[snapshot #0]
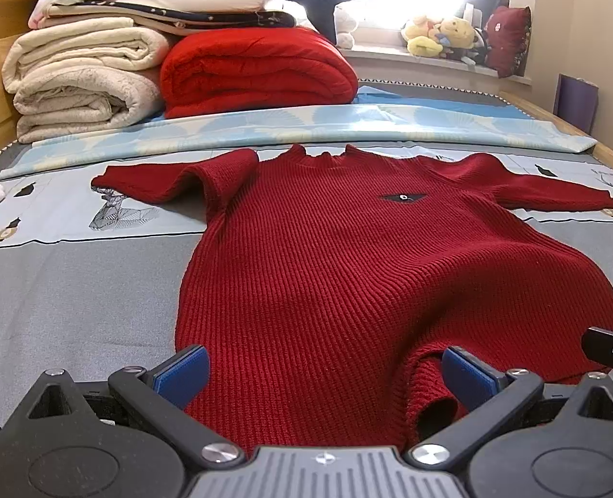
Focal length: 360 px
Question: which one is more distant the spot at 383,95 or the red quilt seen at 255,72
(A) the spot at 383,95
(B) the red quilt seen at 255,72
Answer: A

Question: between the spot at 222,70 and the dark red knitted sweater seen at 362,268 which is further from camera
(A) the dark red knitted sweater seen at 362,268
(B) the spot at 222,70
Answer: B

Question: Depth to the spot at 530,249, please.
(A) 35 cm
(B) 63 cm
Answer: A

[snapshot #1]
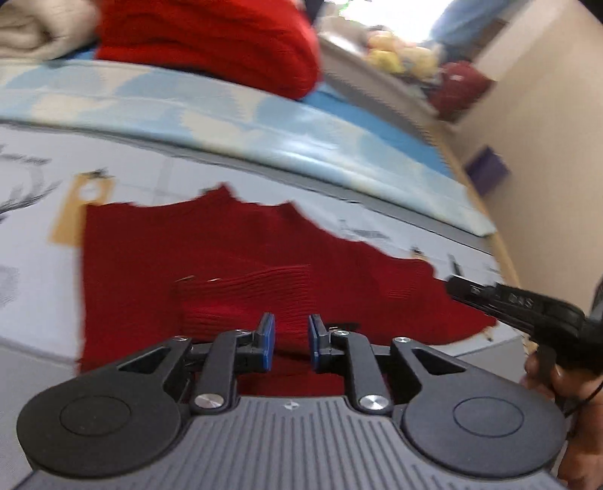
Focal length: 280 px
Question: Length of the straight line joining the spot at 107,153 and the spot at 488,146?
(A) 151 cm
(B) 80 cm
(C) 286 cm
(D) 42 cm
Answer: A

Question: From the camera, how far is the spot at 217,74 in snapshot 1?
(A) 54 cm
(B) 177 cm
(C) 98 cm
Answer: A

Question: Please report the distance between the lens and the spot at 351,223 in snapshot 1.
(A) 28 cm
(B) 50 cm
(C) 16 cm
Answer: B

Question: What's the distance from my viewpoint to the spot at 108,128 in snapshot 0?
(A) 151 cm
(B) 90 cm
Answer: B

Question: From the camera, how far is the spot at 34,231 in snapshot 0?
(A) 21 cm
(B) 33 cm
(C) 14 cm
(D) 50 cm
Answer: D

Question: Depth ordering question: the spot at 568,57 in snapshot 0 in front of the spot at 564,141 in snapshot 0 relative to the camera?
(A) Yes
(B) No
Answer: B

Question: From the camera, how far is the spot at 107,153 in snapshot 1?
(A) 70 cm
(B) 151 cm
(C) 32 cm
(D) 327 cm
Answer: C

